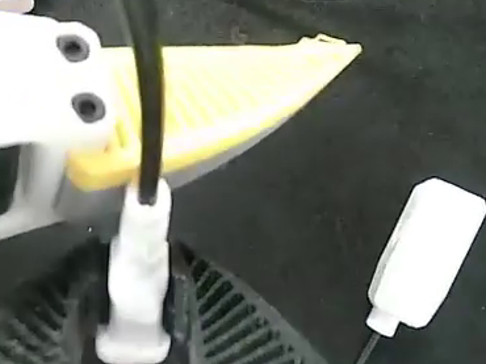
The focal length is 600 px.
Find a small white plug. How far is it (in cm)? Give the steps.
Location: (133, 293)
Edge pixels: (108, 274), (169, 274)
Apparent span = 169 - 108 = 61 px
Actual span ≈ 1.2 cm
Depth = focal length * actual span / apparent span = 600 * 1.2 / 61 = 11.8 cm
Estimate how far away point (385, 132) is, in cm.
23.9
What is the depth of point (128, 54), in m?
0.107
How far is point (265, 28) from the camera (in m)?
0.252
